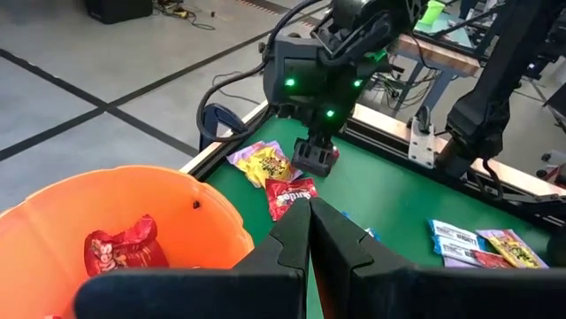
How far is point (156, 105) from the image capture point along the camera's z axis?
1.995 meters

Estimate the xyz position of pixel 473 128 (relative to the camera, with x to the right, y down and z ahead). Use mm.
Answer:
(310, -56, 467)

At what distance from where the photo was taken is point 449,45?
142.9 cm

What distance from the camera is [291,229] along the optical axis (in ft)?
0.254

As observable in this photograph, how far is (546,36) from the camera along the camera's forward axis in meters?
0.380

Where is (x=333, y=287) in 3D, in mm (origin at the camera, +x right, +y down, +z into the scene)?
(12, 32, 73)

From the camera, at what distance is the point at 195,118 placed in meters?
1.972

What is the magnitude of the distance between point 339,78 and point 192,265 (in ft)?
0.868

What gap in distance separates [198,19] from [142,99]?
6.117ft

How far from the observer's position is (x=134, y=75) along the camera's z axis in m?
2.222

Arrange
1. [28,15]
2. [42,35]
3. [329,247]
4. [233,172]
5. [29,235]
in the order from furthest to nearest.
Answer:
[28,15] → [42,35] → [233,172] → [29,235] → [329,247]

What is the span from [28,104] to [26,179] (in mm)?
684

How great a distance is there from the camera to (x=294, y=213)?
0.294 feet

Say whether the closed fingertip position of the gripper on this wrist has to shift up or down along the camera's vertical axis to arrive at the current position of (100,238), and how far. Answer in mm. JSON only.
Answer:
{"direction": "down", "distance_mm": 48}

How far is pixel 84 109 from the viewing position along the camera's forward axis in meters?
1.803

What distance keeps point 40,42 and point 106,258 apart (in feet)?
9.556

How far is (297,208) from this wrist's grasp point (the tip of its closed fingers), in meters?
0.018

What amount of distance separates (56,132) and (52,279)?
178.1cm

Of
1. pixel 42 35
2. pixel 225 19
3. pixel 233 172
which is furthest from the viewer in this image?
pixel 225 19

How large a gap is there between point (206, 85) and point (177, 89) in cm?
24.3

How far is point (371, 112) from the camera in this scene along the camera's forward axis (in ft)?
2.302

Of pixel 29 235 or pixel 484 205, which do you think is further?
pixel 484 205

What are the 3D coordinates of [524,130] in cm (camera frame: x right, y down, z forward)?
(256.1, -33.4, 302.4)

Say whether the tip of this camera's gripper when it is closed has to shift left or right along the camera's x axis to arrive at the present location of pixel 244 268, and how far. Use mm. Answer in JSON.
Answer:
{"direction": "left", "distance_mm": 18}

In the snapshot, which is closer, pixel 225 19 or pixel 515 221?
pixel 515 221

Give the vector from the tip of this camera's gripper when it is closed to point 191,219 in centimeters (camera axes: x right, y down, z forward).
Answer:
(-9.7, 3.4, 15.7)

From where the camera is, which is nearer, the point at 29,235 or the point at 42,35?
the point at 29,235
